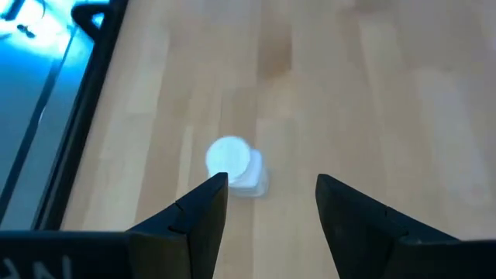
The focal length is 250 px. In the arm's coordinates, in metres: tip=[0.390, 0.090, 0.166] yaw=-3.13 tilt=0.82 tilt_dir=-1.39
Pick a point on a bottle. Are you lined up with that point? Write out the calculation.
Bottle: at (232, 164)
Going straight down, the gripper lands at: (289, 231)
Error right in the picture ~ -0.041 m
Error up in the picture ~ 0.045 m
Picture right, in the arm's axes = (cos(yaw), sin(yaw)) = (cos(-3.13), sin(-3.13)) = (-1.000, -0.012)
Picture up, in the arm's axes = (-sin(yaw), cos(yaw)) = (0.012, -1.000)
Move = error right * picture right + error up * picture up = -0.041 * (-1.000, -0.012) + 0.045 * (0.012, -1.000) = (0.042, -0.045) m
New position = tip + move = (0.390, 0.090) + (0.042, -0.045) = (0.432, 0.045) m
Distance to move = sqrt(0.042**2 + (-0.045)**2) = 0.062 m
Lined up (within 0.02 m)? 0.062 >= 0.02, so no
